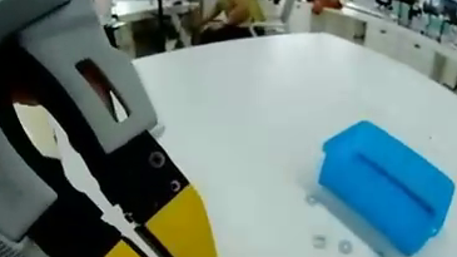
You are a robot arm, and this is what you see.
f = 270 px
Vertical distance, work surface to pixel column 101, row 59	197mm
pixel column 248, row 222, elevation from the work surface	0mm
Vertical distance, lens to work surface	219mm
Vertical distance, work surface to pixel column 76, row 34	206mm
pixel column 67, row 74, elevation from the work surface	196mm
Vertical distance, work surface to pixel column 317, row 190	0mm
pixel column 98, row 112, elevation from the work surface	184mm
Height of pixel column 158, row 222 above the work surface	156mm
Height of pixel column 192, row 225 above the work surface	152mm
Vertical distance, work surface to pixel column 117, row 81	190mm
